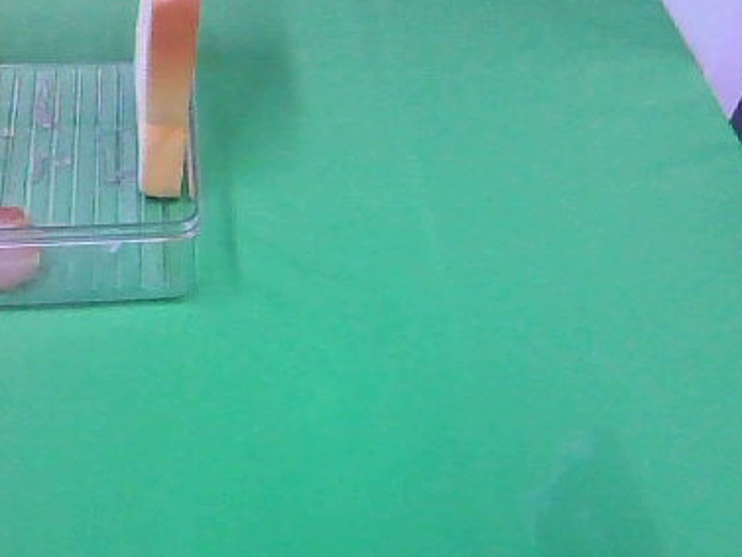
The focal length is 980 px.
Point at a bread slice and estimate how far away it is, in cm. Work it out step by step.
Location: (168, 20)
Edge pixels: (136, 88), (191, 92)
Size in pixels = sqrt((191 - 136)**2 + (92 - 88)**2) = 55 px
Physical size ~ 2.4 cm
Depth = focal length * physical size / size in pixels = 980 * 2.4 / 55 = 42.8 cm
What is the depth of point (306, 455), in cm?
39.5
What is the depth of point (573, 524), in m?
0.378
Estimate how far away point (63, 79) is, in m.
0.528
